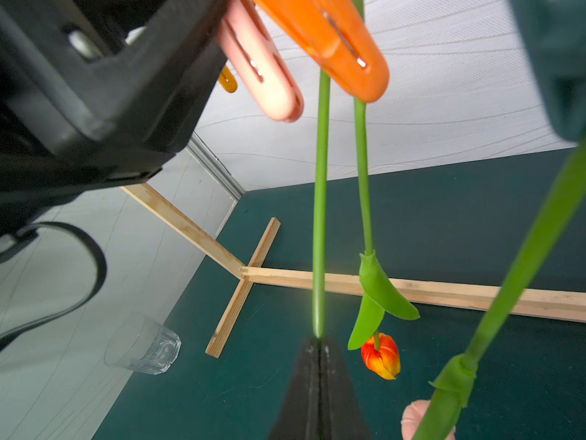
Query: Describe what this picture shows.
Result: A close view past dark gripper parts shows colorful plastic clips and green flower stems above a dark green surface with a wooden frame, a clear cup and an orange-red flower.
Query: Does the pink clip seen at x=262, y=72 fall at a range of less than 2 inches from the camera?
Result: no
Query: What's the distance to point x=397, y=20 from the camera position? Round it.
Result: roughly 14 inches
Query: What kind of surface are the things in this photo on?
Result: They are on a flat, dark green surface with pale walls around it.
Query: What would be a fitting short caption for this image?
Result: Clips and flower stems near a robot gripper
